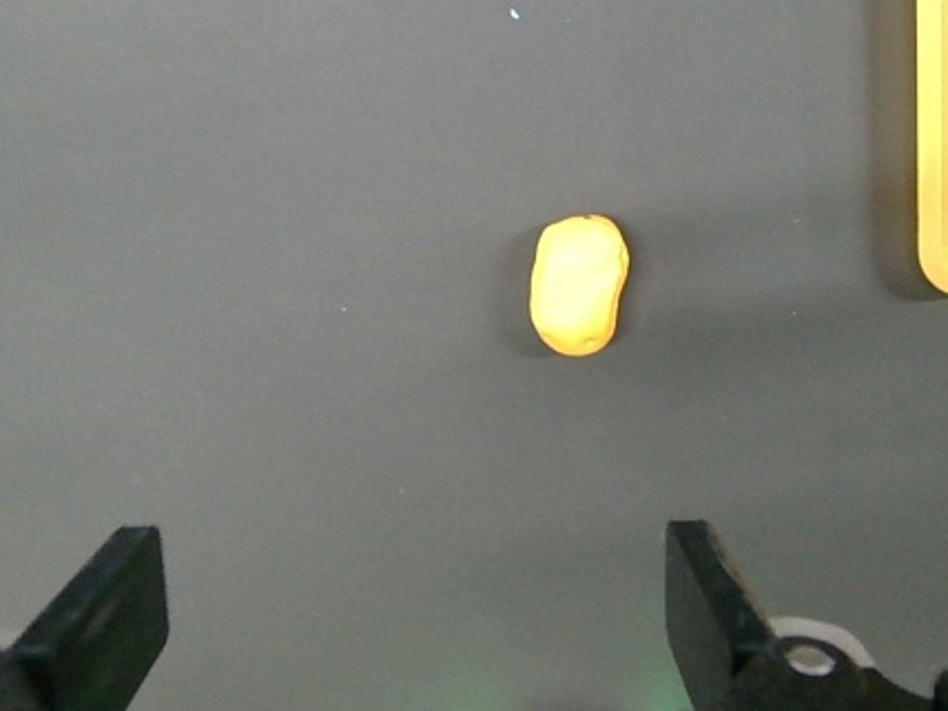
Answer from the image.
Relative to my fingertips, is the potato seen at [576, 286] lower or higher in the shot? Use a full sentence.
In the shot, the potato seen at [576, 286] appears higher than the fingertips.
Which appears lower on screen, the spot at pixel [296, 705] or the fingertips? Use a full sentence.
The spot at pixel [296, 705] is lower in the 2D image.
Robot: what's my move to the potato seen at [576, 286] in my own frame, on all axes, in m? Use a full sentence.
From the current fingertip position, the potato seen at [576, 286] is reached by moving 0.075 meters to the right, 0.010 meters up and 0.374 meters forward.
